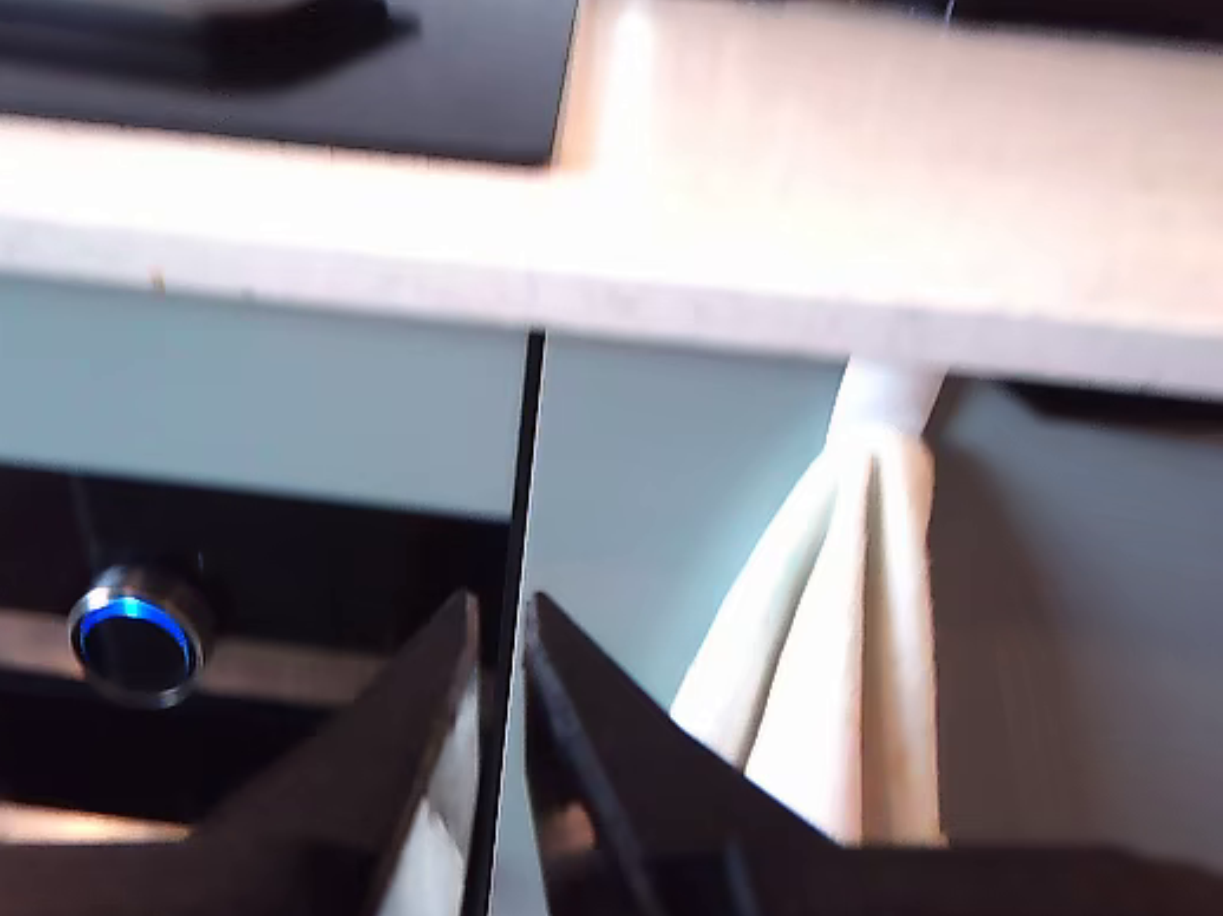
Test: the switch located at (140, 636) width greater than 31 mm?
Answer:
Yes.
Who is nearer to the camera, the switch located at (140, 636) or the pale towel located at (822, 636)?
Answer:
The pale towel.
